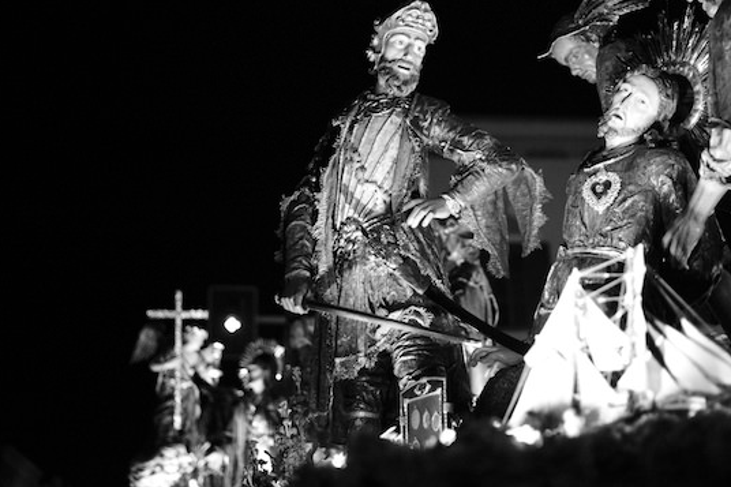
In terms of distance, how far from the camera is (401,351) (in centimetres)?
800

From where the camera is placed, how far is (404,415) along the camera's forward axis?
7708mm

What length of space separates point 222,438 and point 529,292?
3.96 metres

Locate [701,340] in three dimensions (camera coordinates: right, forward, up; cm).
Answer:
(156, 584, -45)

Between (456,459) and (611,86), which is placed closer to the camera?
(456,459)

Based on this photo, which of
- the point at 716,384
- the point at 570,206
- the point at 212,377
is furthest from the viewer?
the point at 212,377

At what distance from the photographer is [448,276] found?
891 cm

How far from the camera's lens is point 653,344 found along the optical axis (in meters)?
6.21

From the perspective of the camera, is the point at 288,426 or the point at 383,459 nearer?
the point at 383,459

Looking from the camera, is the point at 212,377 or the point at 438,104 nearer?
the point at 438,104

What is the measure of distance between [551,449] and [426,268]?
143 inches

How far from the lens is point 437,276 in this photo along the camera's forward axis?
27.2 feet

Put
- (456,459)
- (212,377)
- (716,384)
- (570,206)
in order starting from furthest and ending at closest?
(212,377) > (570,206) > (716,384) > (456,459)

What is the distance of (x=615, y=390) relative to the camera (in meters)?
6.17

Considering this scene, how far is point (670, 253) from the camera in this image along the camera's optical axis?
6.97 m

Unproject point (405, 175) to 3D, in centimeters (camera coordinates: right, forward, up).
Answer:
(28, 864, 47)

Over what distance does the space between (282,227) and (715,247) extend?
3.26m

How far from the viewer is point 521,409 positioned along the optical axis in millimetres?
6304

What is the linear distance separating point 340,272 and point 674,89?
2.45m

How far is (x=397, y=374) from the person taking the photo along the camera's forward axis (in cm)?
803

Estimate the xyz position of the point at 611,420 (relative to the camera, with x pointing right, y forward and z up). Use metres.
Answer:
(1.07, 5.46, -0.77)

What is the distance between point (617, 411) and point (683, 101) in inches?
112

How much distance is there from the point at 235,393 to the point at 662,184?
8474mm
